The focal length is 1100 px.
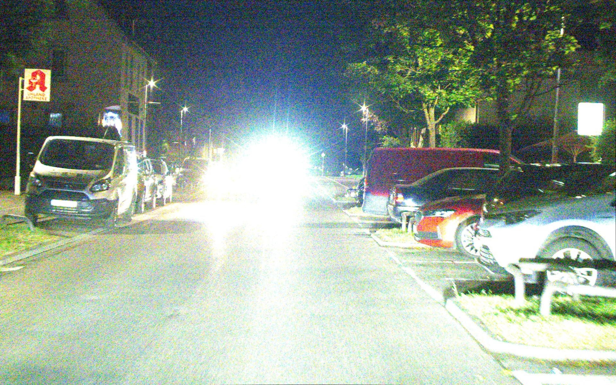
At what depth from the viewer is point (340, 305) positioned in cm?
1156

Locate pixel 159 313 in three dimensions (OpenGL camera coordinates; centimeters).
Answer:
(-145, -123, -1090)

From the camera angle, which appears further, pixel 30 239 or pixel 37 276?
pixel 30 239

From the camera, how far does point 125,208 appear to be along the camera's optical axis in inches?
955

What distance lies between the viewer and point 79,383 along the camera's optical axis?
24.8 feet

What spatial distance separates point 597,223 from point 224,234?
12.0 m

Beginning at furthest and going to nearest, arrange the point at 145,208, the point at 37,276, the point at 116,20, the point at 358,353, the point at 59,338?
the point at 116,20 → the point at 145,208 → the point at 37,276 → the point at 59,338 → the point at 358,353

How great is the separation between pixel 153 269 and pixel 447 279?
4.12 meters

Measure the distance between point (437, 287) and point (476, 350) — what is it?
4531mm

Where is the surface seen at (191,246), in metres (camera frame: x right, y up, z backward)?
(-1.98, -1.00, -19.01)

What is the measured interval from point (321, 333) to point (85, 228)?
1406cm

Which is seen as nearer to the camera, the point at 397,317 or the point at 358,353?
the point at 358,353

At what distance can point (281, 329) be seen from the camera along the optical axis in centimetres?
986

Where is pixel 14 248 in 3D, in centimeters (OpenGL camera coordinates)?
(-437, -89, -1653)

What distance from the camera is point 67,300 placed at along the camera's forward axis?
460 inches

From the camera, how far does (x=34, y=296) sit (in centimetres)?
1196

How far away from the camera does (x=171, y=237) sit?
2136 centimetres

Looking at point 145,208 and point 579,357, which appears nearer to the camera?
point 579,357

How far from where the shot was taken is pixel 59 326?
10.0 m

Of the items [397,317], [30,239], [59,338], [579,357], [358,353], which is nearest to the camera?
[579,357]

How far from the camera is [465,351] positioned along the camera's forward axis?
28.9ft

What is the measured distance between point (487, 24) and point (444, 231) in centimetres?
637

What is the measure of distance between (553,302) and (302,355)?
3363 mm
